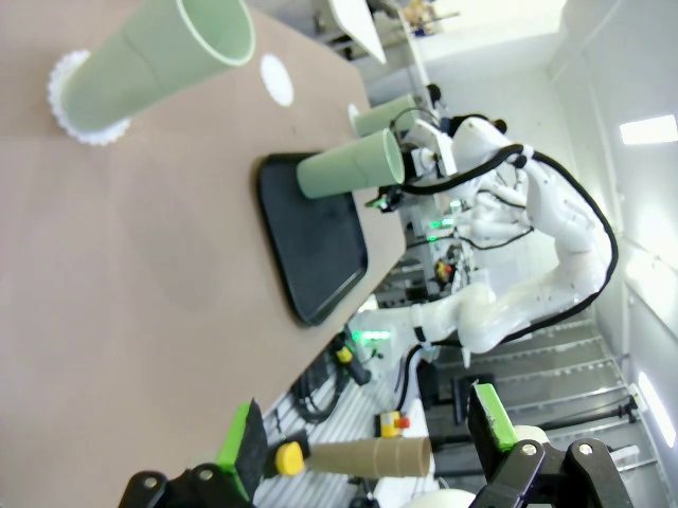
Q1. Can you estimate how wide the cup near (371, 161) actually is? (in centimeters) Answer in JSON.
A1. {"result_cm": 6.9}

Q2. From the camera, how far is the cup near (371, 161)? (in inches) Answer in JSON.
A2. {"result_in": 21.7}

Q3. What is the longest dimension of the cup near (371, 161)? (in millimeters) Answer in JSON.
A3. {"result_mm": 171}

